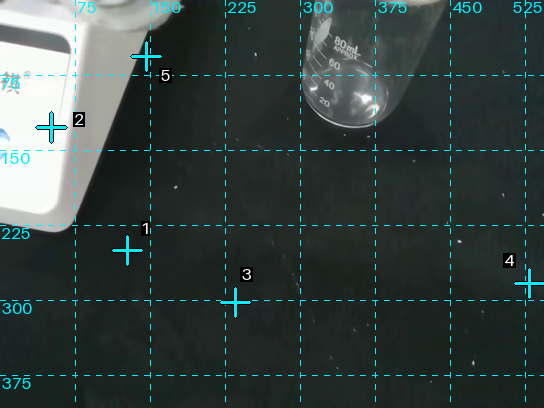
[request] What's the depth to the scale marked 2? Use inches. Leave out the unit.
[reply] 7.6
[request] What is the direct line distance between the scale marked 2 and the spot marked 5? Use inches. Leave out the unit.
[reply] 3.2
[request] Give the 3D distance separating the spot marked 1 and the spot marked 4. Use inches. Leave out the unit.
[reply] 6.6
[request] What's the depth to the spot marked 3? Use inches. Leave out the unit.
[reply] 8.1
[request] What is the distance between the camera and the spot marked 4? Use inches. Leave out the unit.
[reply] 8.7
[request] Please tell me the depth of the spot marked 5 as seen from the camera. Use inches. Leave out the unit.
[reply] 10.2
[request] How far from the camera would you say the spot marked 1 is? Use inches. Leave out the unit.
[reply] 8.3
